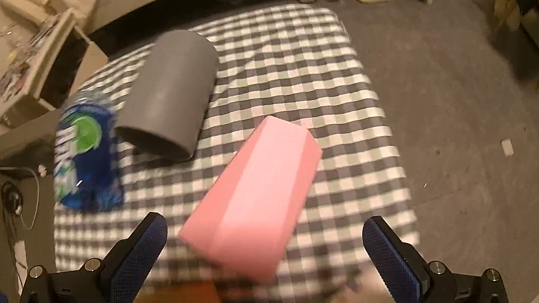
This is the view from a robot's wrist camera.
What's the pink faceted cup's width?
0.052 m
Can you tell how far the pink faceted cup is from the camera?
0.122 m
